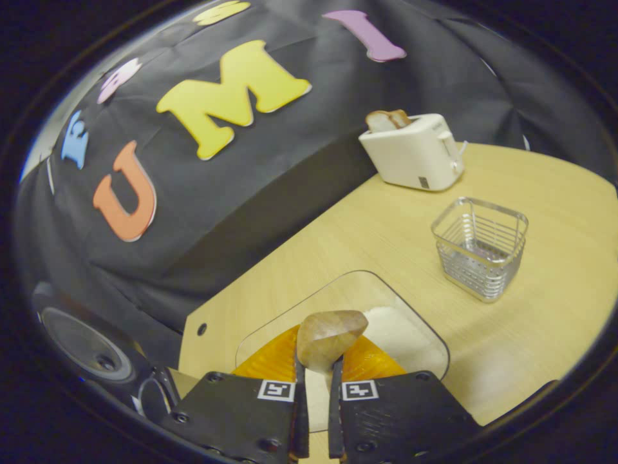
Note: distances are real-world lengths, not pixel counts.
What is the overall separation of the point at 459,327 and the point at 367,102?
23.84 inches

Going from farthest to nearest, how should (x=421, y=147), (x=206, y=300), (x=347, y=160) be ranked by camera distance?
(x=206, y=300) → (x=347, y=160) → (x=421, y=147)

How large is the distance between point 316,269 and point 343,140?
386 millimetres

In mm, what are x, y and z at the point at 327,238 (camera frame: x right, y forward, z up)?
(45, 497, -17)

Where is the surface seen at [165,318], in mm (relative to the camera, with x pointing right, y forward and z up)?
(-645, 698, -411)

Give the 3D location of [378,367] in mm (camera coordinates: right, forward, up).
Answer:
(34, 80, -74)

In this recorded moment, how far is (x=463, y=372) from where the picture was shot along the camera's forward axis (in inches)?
5.12

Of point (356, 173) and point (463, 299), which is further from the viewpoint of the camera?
point (356, 173)

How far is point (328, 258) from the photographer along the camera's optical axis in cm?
43.8

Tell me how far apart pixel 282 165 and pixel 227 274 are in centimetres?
43.3

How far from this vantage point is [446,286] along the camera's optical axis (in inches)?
9.28

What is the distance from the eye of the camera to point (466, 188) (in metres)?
0.354

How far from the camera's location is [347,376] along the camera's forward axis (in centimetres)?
7.4

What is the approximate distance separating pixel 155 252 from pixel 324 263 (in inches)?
22.37

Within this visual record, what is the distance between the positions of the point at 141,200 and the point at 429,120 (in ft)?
2.557

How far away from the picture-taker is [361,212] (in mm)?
505

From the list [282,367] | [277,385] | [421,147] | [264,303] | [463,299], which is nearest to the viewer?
[277,385]

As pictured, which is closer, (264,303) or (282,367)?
(282,367)

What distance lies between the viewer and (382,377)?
7.0cm

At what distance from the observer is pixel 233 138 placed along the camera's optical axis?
0.474 m

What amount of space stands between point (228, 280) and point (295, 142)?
53.8 cm

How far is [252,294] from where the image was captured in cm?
49.6

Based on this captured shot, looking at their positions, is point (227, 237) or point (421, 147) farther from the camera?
point (227, 237)
